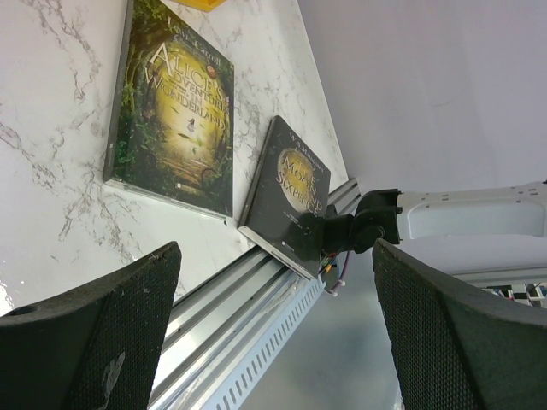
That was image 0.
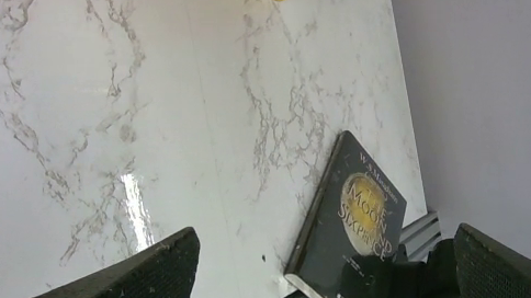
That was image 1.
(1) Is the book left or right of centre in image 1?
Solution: right
